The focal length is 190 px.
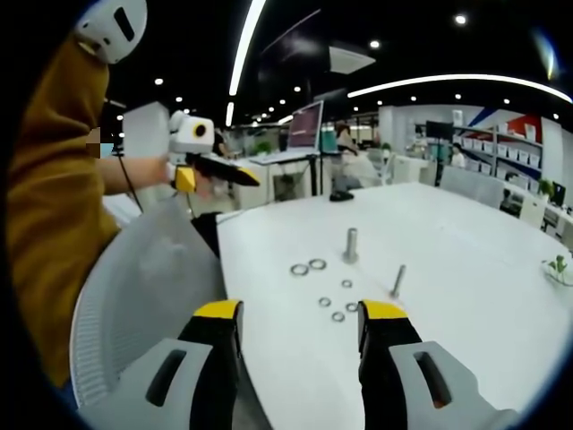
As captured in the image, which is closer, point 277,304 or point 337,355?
point 337,355

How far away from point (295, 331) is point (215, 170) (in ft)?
0.935

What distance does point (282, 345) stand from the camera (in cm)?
20.1

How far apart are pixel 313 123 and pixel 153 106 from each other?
11.776 feet

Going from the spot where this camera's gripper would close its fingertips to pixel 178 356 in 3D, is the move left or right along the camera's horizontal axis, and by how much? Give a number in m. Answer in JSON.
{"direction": "left", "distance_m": 0.048}

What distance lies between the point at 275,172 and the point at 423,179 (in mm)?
2554

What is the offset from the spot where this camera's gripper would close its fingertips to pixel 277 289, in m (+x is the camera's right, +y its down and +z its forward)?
(-0.029, 0.057, 0.176)

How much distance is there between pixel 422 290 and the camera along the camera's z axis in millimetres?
252

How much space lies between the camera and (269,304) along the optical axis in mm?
271

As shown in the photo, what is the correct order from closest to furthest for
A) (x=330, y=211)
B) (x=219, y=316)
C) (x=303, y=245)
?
1. (x=219, y=316)
2. (x=303, y=245)
3. (x=330, y=211)

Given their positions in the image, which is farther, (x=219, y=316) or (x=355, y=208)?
(x=355, y=208)

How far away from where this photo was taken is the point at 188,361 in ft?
0.153

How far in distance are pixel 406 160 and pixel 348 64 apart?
6.491ft

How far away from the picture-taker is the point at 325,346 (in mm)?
195

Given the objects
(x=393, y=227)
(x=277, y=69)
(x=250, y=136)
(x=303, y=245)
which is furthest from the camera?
(x=250, y=136)

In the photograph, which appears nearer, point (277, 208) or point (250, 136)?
point (277, 208)

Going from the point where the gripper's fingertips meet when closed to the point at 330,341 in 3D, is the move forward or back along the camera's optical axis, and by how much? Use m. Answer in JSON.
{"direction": "forward", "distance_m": 0.075}

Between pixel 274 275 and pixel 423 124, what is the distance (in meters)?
4.458

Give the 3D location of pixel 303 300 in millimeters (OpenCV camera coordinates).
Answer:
(15, 127, 275)

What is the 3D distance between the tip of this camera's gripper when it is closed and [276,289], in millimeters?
188

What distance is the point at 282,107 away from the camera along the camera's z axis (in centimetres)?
421.3

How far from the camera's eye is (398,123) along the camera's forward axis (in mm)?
3519

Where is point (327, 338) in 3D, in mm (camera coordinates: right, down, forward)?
(44, 153, 206)

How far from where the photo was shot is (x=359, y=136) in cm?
438.7

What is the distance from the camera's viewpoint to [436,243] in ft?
1.244

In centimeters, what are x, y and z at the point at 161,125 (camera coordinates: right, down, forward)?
(-250.4, -176.7, 265.5)

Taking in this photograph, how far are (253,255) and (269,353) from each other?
0.773 feet
